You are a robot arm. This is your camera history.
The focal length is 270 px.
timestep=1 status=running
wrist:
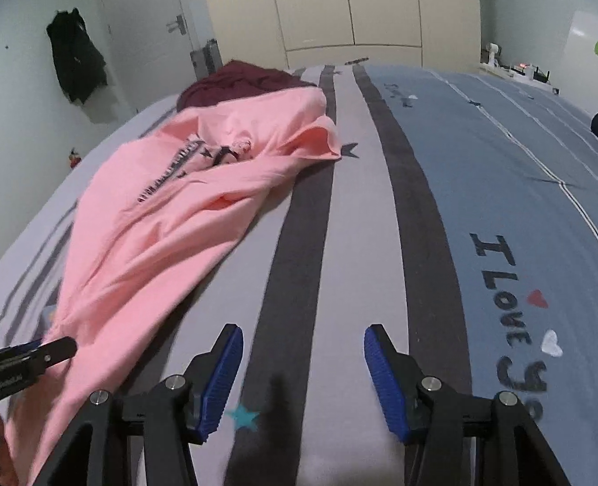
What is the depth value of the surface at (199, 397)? Approx. 68 mm
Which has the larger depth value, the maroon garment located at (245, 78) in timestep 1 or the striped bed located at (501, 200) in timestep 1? The maroon garment
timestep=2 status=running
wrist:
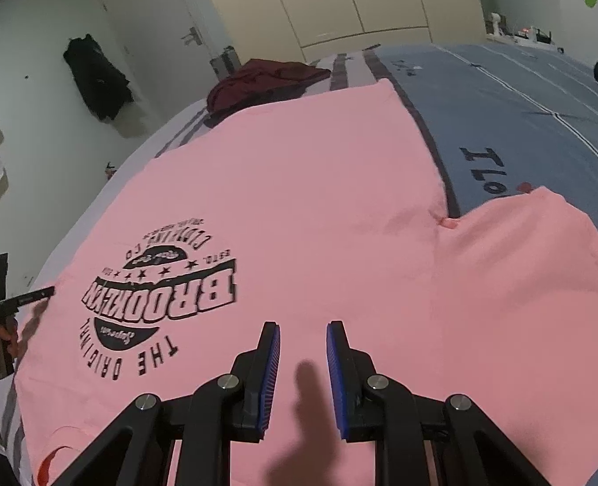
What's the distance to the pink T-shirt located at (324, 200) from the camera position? Approx. 228 mm
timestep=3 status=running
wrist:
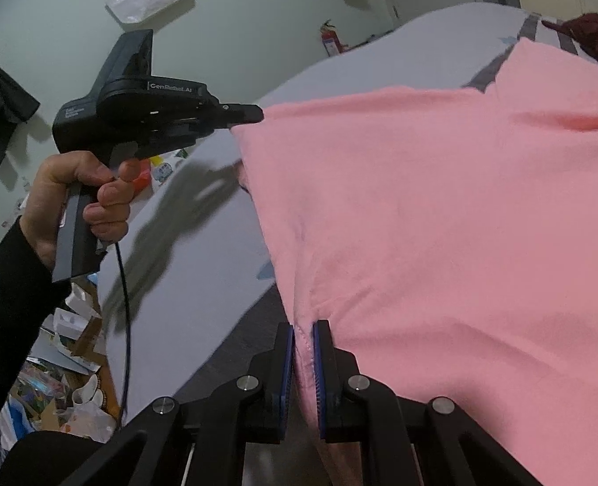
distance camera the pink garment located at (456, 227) Approx. 128 mm
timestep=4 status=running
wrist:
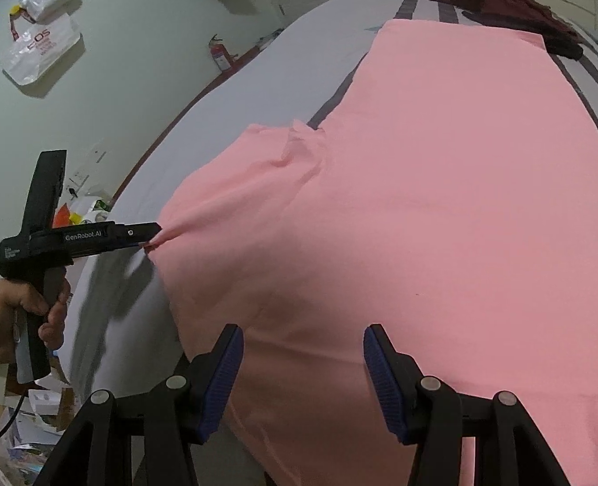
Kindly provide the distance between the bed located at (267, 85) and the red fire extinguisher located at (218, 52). Approx. 1657 mm
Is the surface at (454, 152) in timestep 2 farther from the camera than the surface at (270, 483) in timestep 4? Yes
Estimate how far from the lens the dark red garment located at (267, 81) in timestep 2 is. Approx. 605 mm
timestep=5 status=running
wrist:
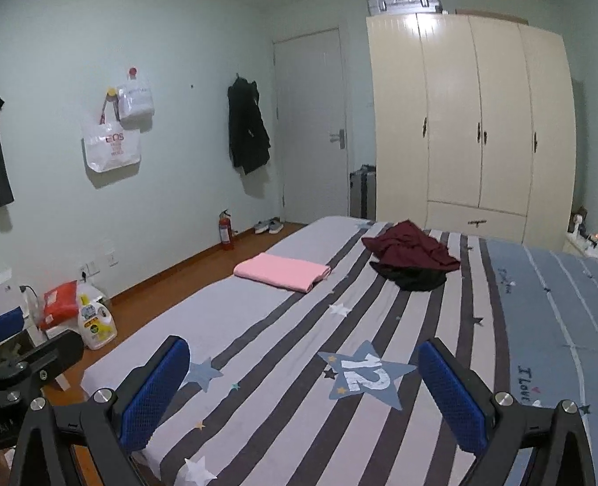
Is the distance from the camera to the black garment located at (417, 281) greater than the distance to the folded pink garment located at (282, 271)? No
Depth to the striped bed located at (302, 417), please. Approx. 415 mm
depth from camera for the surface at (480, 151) Approx. 1481 mm
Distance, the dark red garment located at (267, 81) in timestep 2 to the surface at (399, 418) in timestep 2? Approx. 722 mm
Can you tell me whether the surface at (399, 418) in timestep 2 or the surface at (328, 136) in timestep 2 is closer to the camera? The surface at (399, 418) in timestep 2
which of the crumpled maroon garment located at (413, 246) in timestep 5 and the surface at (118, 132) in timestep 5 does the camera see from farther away The surface at (118, 132) in timestep 5
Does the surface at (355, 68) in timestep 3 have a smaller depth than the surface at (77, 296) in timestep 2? No
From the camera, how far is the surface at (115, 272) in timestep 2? Approx. 284 mm
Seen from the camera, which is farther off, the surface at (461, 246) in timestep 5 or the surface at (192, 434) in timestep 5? The surface at (461, 246) in timestep 5
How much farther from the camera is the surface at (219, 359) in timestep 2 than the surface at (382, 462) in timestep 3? 113 mm
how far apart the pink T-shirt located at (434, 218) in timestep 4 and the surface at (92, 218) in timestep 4 Approx. 1298 mm
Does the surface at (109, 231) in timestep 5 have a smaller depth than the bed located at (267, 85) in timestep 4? No
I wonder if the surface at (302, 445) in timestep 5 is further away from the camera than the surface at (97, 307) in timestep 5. No
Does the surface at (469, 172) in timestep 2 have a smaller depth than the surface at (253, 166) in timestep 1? Yes
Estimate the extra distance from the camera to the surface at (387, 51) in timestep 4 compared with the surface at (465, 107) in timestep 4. Approx. 112 mm
